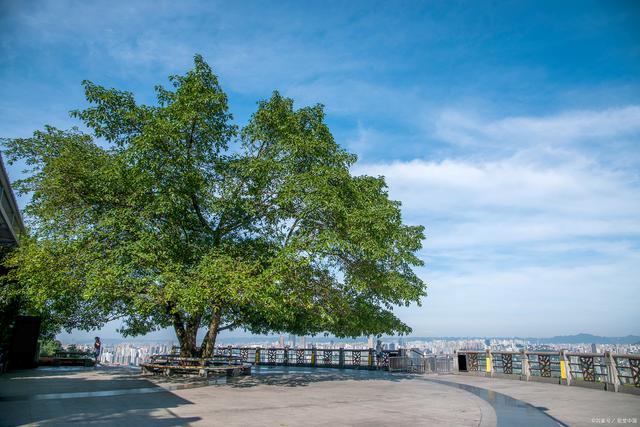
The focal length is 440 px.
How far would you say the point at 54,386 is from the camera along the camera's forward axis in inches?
591

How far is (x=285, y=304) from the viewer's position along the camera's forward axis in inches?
653

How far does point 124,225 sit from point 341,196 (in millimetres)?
8222

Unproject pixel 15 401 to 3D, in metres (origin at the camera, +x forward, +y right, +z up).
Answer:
(11.28, -7.80, -4.82)

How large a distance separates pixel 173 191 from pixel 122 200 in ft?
8.72

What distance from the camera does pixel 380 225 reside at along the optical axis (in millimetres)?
16859

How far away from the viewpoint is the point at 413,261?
63.8 feet

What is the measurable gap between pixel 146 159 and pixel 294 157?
5593 mm

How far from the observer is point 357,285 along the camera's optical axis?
17.7 m

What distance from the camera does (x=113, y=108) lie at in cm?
1792

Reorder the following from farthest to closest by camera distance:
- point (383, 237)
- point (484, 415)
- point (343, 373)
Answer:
point (343, 373)
point (383, 237)
point (484, 415)

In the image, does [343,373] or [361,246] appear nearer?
[361,246]

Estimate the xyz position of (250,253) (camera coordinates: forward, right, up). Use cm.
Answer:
(1759, -278, -160)

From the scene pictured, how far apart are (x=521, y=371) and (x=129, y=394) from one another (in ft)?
57.0

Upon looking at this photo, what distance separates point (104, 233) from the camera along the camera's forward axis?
15828mm

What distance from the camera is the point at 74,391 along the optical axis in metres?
13.7

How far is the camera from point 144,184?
618 inches

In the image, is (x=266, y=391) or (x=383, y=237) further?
(x=383, y=237)

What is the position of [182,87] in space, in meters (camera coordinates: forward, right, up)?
(17.52, -5.47, 5.01)

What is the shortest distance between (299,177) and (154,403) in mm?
9020

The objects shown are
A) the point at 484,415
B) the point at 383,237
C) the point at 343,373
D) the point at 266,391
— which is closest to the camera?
the point at 484,415

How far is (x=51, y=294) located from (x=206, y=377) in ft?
22.0
